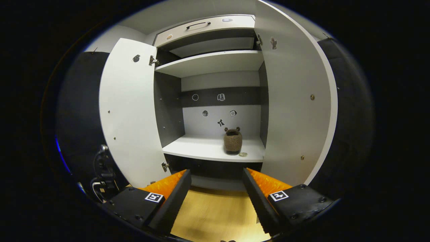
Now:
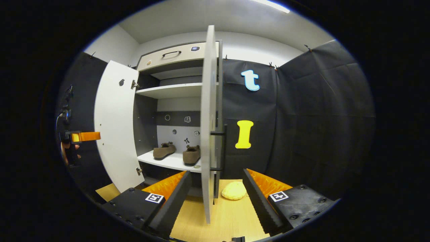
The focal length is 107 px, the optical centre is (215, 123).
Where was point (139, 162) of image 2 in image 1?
[165, 154]
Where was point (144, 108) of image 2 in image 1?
[166, 87]
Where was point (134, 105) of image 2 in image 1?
[155, 84]
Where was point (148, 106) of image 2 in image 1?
[171, 85]
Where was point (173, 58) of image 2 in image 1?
[202, 28]
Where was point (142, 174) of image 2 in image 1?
[169, 170]
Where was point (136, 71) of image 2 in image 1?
[153, 47]
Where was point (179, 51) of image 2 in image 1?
[208, 22]
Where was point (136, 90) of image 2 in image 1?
[156, 67]
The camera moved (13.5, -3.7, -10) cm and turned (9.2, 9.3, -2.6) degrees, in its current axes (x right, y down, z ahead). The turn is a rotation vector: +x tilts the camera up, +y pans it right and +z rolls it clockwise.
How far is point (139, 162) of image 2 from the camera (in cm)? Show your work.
In image 1: (165, 154)
Lens distortion: too large to triangulate
Estimated depth: about 50.4 cm
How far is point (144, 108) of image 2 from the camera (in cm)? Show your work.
In image 1: (166, 87)
Lens distortion: too large to triangulate
Estimated depth: about 60.2 cm
